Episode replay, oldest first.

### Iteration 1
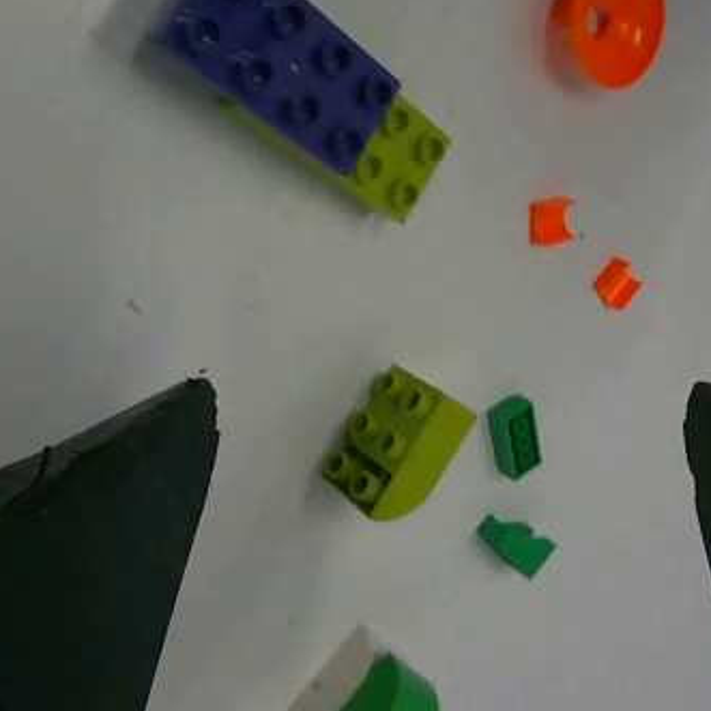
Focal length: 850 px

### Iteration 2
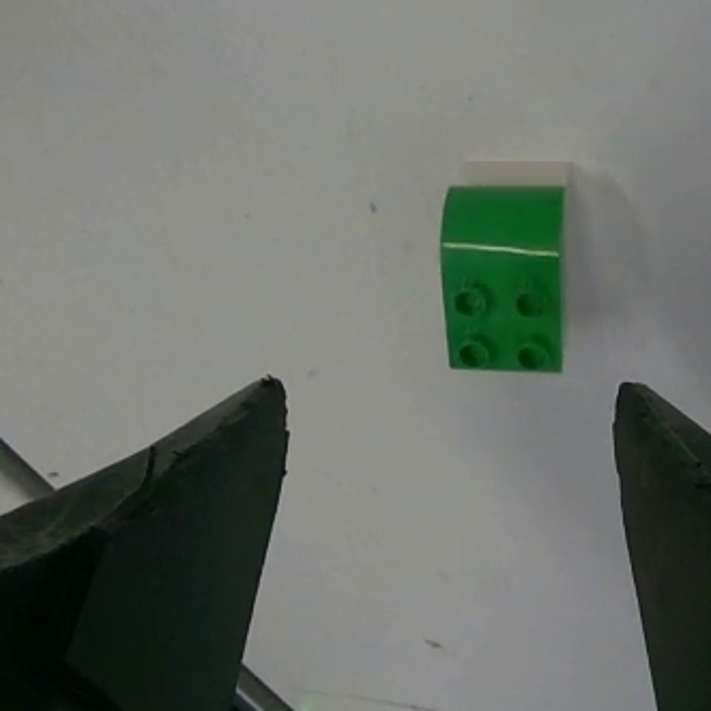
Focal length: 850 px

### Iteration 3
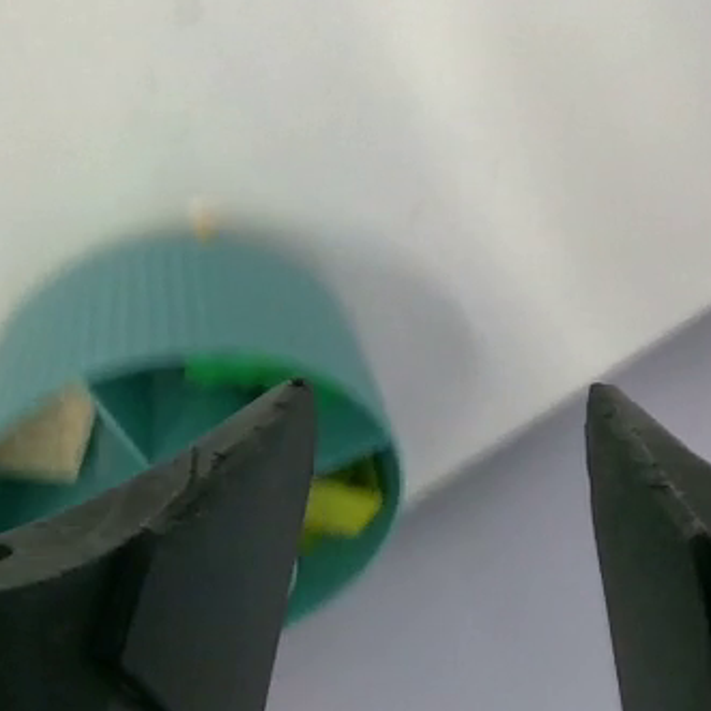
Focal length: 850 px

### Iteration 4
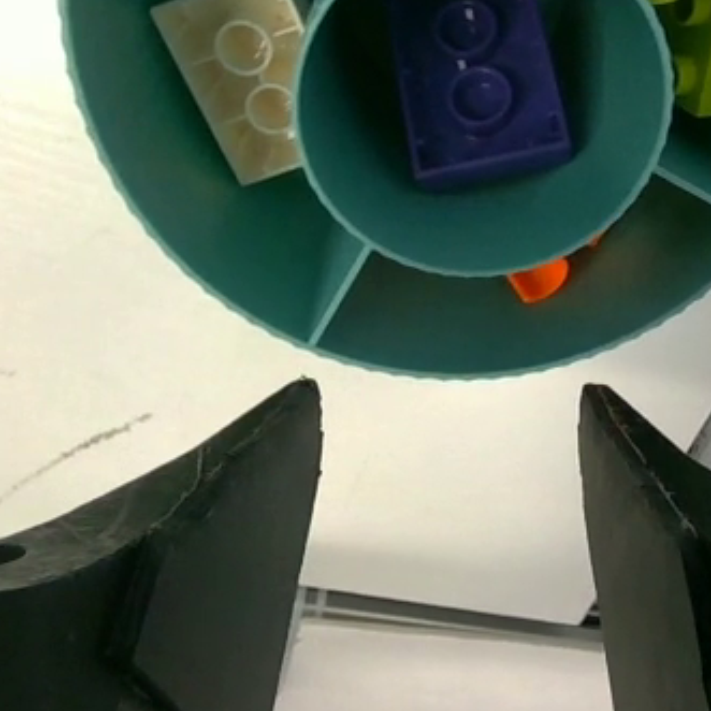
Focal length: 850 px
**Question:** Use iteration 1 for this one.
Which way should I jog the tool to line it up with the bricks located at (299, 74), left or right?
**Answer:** Left

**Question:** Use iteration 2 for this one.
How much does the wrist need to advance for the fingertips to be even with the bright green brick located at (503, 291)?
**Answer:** Approximately 62 mm

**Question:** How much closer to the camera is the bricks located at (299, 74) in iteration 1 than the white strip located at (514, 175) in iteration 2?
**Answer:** 33 mm

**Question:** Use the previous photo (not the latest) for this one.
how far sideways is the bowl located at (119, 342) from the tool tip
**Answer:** 113 mm left

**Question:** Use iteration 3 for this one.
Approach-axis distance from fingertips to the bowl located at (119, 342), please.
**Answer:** Approximately 83 mm

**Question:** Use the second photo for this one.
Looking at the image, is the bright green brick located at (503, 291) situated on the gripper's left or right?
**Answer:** Right

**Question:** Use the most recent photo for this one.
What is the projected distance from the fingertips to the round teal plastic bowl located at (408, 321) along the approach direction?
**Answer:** Approximately 48 mm

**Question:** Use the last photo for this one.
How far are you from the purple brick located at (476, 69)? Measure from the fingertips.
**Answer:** Approximately 69 mm

